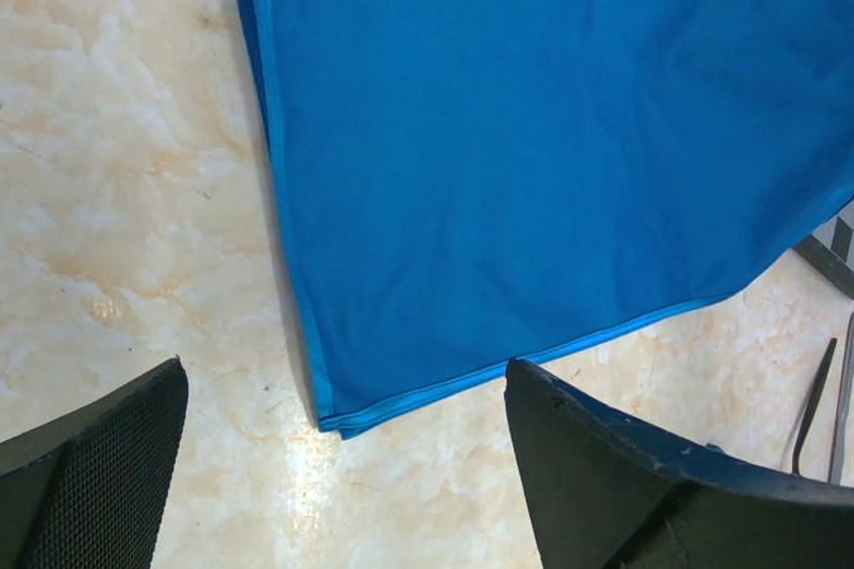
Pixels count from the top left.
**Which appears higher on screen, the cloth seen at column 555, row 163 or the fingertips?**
the cloth seen at column 555, row 163

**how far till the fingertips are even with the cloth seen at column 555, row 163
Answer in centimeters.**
22.6 cm

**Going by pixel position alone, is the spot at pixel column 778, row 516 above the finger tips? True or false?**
false

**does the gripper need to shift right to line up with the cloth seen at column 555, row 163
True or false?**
true

